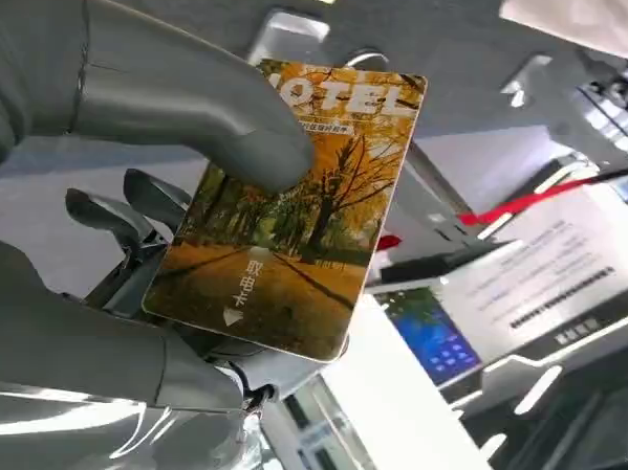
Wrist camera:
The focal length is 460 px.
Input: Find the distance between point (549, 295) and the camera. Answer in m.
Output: 7.379 m
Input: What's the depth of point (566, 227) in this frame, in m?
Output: 7.037 m
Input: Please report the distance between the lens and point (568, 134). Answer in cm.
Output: 306.4 cm
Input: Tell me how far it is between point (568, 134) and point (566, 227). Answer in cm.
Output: 457.1 cm
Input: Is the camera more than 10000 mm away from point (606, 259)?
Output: Nope
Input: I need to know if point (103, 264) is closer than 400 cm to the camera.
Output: Yep
